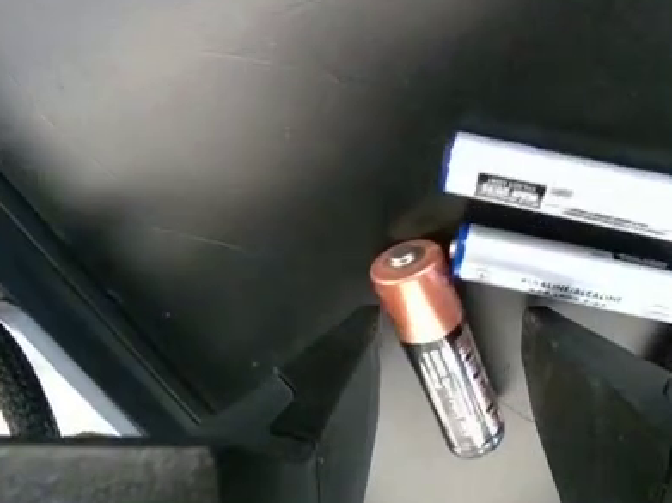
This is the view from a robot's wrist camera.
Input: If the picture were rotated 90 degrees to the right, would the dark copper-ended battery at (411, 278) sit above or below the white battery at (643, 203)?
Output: above
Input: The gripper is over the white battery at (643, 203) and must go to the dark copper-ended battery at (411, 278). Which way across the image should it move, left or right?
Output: left
